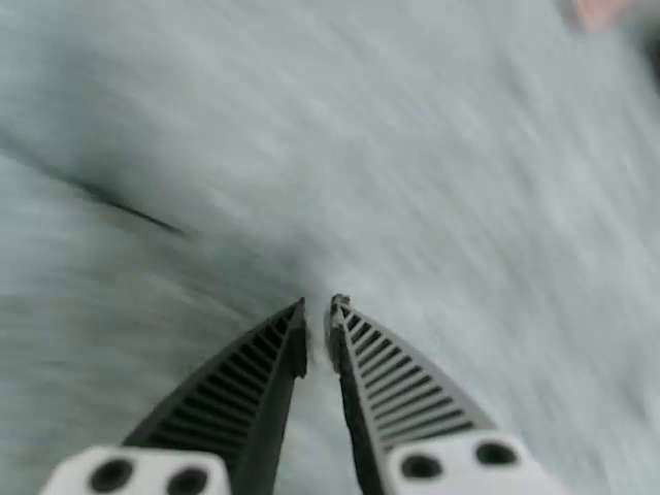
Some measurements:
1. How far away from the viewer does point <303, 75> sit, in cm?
Around 16.0 cm.
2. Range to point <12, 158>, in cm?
It's about 16.0 cm away.
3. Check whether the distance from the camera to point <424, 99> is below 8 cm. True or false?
false
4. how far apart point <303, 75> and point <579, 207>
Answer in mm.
About 101 mm.
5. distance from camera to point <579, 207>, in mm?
Point <579, 207> sits about 151 mm away.
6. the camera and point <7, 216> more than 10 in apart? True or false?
false
